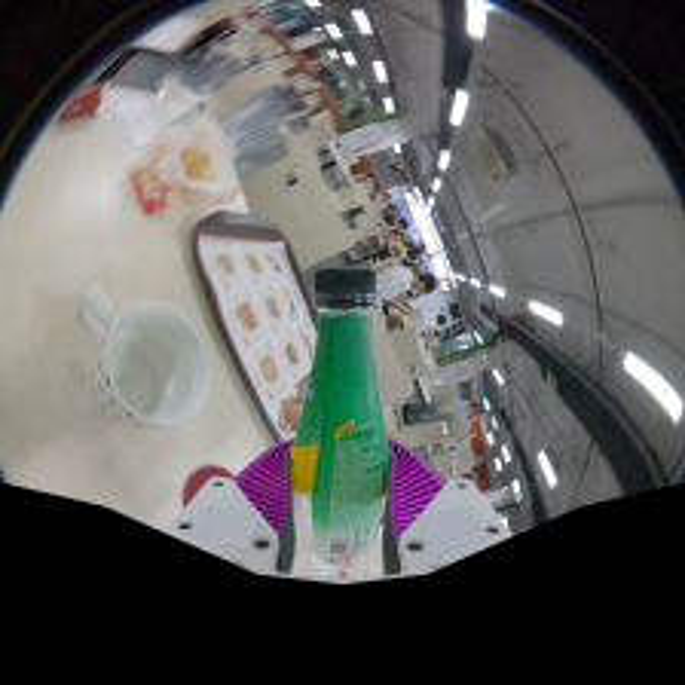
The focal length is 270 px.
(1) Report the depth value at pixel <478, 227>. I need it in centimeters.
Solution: 533.5 cm.
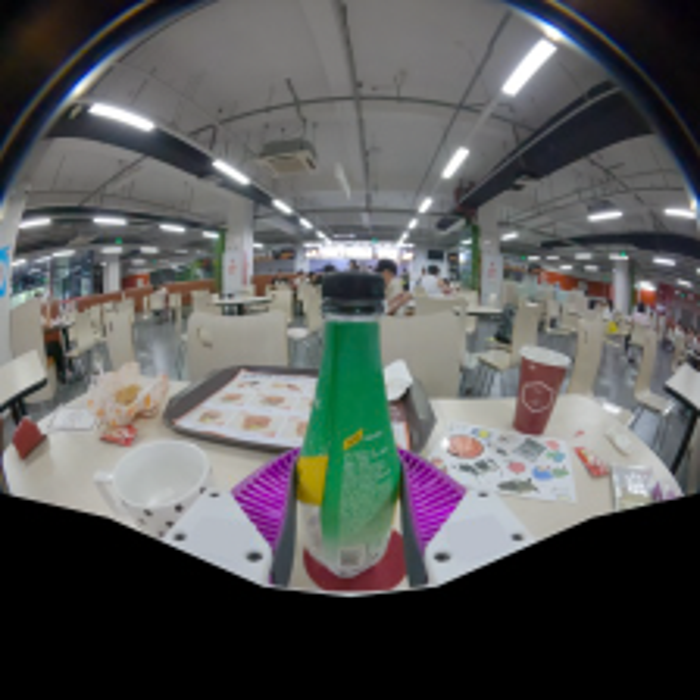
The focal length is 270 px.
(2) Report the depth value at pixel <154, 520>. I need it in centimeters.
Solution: 11.7 cm.
